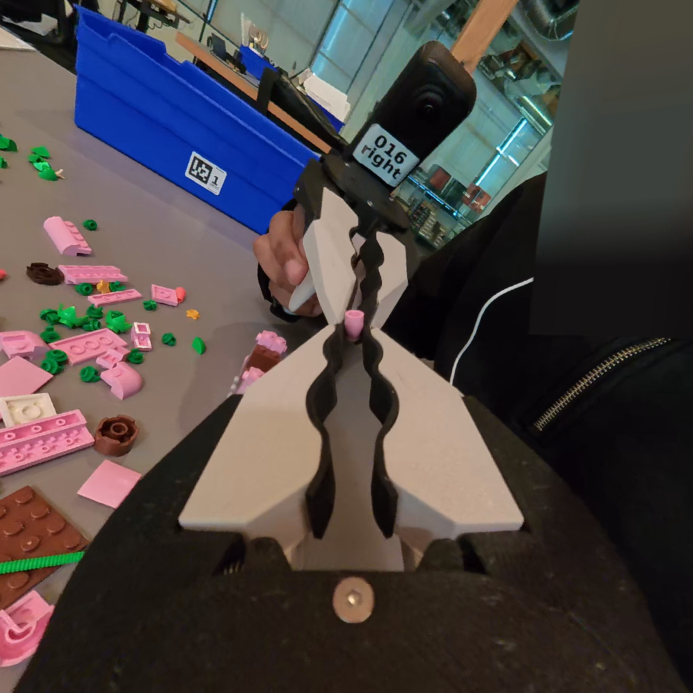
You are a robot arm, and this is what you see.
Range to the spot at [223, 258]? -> 36.5 centimeters
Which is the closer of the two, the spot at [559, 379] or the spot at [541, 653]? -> The spot at [541, 653]
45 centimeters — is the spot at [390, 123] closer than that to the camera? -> Yep
